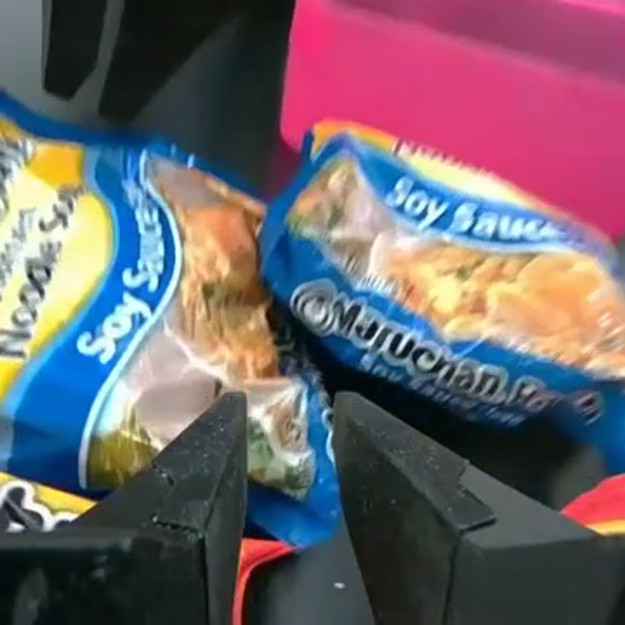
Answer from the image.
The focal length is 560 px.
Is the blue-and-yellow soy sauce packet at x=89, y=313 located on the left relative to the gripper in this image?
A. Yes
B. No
A
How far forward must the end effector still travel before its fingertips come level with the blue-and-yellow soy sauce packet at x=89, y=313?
0.7 inches
